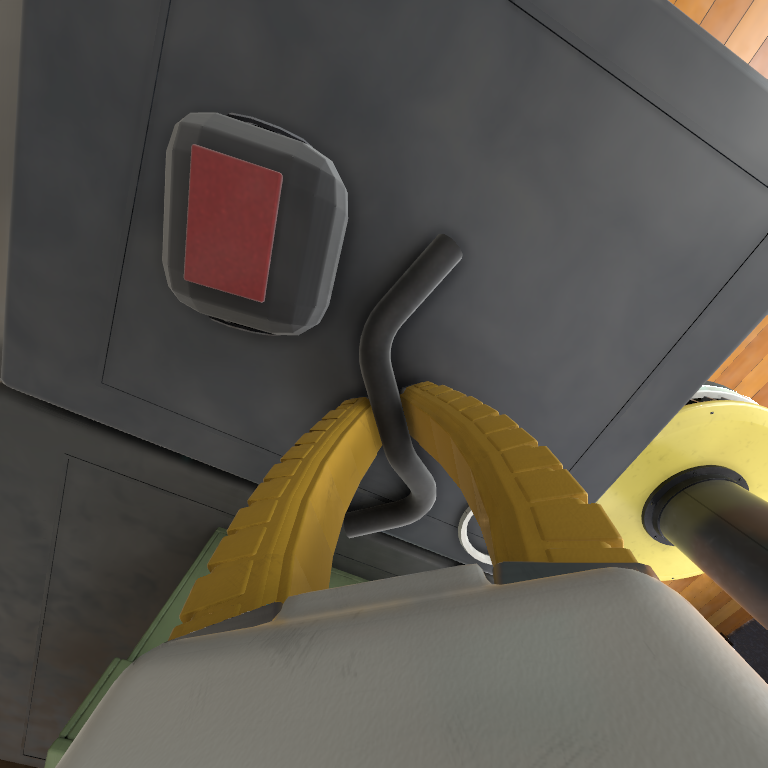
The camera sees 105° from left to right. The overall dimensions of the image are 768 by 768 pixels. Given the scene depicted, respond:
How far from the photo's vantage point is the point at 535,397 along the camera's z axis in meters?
0.174

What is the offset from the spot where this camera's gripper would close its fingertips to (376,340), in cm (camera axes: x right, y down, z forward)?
(-0.8, -3.8, -2.9)

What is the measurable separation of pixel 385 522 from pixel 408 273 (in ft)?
0.493

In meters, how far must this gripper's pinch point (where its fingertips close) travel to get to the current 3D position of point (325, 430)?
0.047

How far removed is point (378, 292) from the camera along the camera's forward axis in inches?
6.11

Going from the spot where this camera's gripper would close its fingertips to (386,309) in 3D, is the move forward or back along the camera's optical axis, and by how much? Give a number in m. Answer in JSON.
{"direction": "back", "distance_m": 0.031}

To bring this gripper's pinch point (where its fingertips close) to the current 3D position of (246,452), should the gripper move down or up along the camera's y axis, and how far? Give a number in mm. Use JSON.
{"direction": "down", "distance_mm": 27}

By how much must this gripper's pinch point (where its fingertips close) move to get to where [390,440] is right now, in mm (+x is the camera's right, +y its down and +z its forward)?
(-1, 12, -16)

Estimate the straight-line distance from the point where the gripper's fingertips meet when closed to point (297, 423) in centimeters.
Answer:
6.1

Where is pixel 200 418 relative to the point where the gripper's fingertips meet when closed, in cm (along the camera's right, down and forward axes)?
(-11.9, 0.4, 1.3)

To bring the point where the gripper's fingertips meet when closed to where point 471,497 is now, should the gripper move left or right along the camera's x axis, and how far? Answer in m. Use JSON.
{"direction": "right", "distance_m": 0.025}

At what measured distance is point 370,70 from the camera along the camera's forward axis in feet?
0.411

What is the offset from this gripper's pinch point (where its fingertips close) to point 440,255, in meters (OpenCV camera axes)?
(0.021, -0.076, -0.034)

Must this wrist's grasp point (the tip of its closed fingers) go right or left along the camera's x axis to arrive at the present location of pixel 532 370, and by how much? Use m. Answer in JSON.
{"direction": "right", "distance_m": 0.082}

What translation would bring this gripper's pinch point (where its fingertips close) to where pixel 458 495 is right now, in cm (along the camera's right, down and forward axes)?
(4.6, 5.9, 3.1)

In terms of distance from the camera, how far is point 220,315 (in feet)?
0.400

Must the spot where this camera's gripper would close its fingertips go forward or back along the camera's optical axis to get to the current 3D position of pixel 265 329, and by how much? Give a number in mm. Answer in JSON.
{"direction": "back", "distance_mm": 43}

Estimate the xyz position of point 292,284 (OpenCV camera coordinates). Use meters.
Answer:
(-0.035, -0.039, 0.112)
